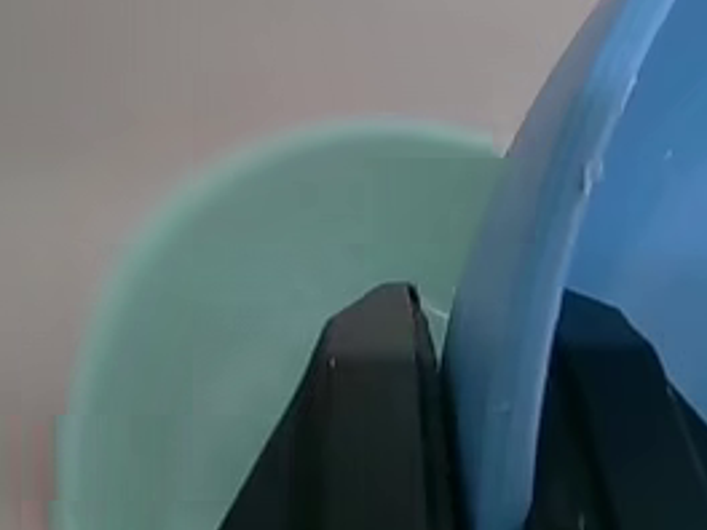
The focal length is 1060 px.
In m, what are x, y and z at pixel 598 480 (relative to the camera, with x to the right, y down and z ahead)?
(0.015, 0.013, 0.066)

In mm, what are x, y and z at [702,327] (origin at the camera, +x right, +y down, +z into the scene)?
(38, 7, 117)

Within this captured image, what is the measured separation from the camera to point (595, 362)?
7.3 centimetres

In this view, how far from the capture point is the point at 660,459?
67 mm

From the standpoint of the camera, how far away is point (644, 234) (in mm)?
111

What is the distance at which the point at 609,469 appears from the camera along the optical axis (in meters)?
0.066

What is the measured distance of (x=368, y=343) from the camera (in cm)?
7.7

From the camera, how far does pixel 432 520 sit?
6.4 centimetres

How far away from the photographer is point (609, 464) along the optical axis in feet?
0.217

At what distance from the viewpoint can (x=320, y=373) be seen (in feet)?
0.245

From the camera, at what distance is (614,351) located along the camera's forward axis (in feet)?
0.244
